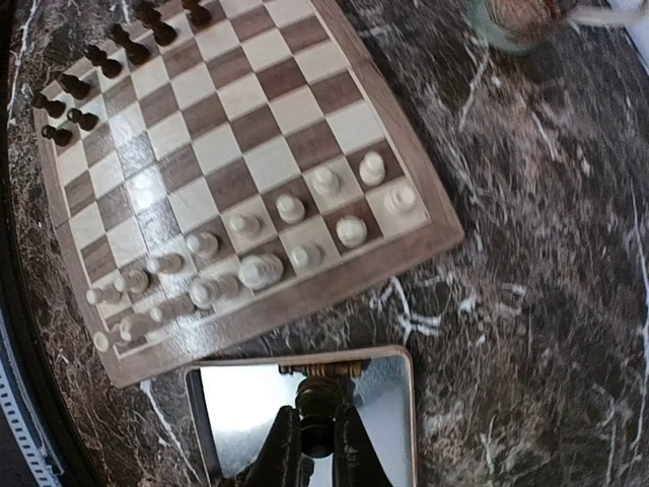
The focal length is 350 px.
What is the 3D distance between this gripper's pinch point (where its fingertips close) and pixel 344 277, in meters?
0.132

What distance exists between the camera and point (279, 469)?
0.062 meters

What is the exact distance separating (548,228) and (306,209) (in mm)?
192

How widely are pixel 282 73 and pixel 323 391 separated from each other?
21.1 cm

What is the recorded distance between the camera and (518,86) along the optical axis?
0.240m

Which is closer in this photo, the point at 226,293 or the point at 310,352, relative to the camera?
the point at 226,293

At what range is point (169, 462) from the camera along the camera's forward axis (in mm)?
249

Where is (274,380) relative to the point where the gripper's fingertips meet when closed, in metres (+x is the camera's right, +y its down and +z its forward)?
(-0.031, 0.050, 0.151)

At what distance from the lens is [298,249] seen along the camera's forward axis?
220mm

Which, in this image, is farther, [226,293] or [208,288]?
[226,293]

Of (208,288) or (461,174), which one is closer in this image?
(208,288)

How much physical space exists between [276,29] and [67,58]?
0.813 ft

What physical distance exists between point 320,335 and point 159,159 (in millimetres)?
174

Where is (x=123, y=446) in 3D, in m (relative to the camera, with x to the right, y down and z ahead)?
(-0.179, 0.189, 0.252)

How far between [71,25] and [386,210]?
404mm

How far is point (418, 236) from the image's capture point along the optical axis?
8.58 inches

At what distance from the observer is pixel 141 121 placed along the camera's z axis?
233 millimetres

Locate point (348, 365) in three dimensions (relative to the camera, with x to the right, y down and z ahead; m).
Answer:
(0.023, 0.084, 0.230)

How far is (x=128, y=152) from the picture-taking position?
233 mm

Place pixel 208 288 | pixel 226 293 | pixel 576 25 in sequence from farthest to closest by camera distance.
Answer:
pixel 576 25, pixel 226 293, pixel 208 288

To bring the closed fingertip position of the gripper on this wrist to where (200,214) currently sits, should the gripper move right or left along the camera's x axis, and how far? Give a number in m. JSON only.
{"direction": "left", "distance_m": 0.079}

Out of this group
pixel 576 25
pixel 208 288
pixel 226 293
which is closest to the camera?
pixel 208 288

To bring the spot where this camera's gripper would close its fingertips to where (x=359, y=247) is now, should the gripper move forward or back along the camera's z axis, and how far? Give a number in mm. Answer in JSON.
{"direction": "forward", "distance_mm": 127}

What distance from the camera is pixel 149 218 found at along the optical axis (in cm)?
23.1

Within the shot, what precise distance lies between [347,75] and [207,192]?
0.127 metres

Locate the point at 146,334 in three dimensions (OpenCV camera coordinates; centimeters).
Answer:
(-12.4, 6.6, 22.9)

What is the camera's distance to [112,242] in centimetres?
23.2
